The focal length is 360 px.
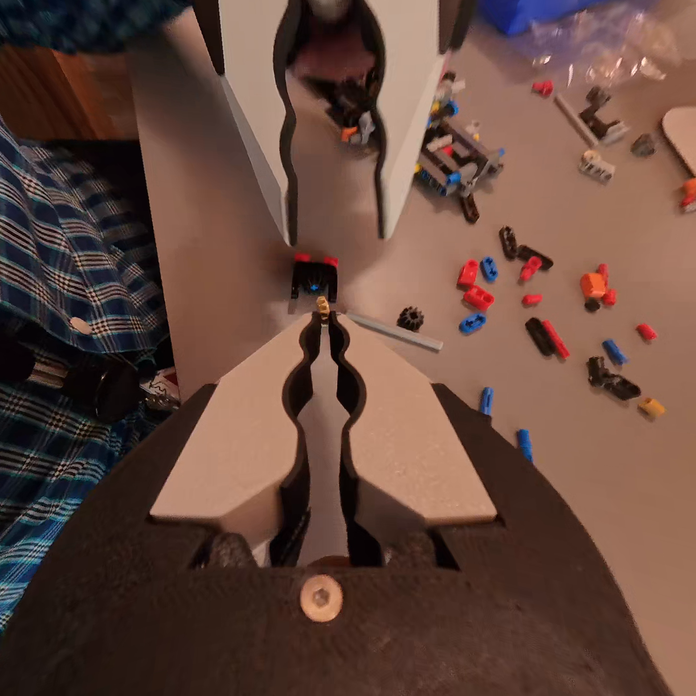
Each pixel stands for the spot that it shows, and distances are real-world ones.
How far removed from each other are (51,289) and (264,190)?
0.110 m

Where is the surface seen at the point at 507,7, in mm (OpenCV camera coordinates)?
(129, -278, 304)

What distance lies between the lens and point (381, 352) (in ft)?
0.355

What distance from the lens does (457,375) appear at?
0.198 meters

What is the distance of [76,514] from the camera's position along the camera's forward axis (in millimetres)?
60

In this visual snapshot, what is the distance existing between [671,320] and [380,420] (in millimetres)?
247

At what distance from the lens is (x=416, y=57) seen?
127 millimetres

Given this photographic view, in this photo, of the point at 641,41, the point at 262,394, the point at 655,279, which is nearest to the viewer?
the point at 262,394

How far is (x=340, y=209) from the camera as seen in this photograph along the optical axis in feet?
0.747

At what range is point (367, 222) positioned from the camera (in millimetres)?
227

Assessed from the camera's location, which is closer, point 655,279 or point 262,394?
point 262,394

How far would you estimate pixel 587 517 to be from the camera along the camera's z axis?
181mm

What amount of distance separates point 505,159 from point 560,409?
0.182 meters

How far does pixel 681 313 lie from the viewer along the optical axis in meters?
0.240

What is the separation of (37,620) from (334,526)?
12.6 centimetres

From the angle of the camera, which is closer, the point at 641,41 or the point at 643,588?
the point at 643,588

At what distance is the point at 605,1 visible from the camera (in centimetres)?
37.2

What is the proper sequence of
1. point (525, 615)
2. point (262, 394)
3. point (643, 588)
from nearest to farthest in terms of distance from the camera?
1. point (525, 615)
2. point (262, 394)
3. point (643, 588)

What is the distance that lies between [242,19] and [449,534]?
0.165m

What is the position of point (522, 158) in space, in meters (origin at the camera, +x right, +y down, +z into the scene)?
(0.126, -0.138, 0.272)

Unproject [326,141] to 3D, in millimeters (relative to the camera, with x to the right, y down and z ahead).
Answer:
(-16, -142, 248)

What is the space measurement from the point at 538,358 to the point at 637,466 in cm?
7.1

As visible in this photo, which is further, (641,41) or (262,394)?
(641,41)
